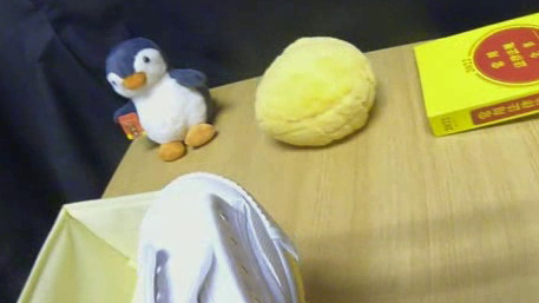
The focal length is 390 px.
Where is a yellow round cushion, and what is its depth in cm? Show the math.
Location: (314, 94)
Edges: (256, 91), (374, 91)
Size in pixels = 374 − 256 = 118 px
True size ≈ 15.1 cm
Distance from the camera = focal length × true size / size in pixels = 390 × 15.1 / 118 = 49.9 cm
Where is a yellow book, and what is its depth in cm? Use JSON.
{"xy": [528, 65], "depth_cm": 40.0}
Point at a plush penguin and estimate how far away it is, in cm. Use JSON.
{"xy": [166, 94], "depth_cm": 58.6}
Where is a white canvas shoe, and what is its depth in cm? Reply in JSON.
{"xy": [219, 274], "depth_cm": 12.1}
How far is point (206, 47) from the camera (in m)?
0.814
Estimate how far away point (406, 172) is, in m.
0.430
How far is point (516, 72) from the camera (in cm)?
40.5
